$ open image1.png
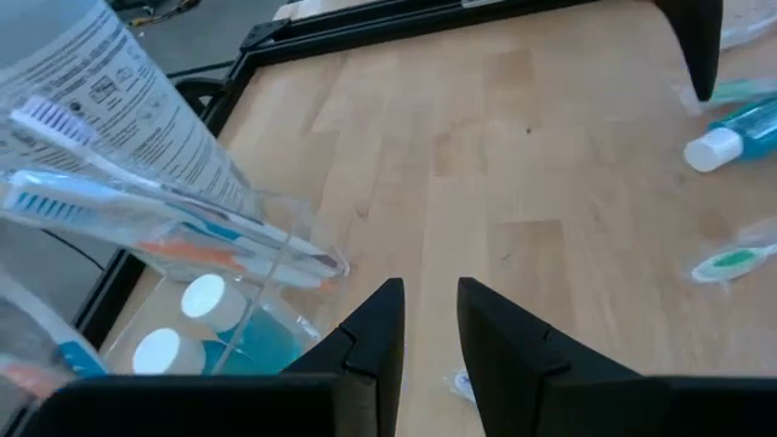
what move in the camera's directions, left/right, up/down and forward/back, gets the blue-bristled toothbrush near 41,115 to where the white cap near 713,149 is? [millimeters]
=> Right 365 millimeters, then down 4 millimeters, then forward 63 millimeters.
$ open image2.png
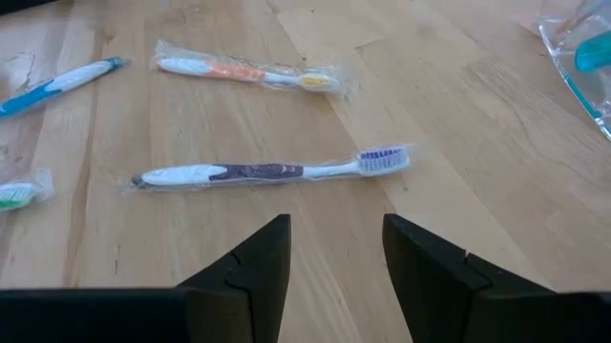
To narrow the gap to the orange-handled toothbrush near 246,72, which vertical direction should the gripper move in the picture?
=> Up.
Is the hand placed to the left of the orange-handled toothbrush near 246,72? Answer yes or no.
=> No.
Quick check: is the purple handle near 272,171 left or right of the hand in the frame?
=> Left.
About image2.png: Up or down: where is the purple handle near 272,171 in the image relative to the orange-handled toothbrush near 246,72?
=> Down.
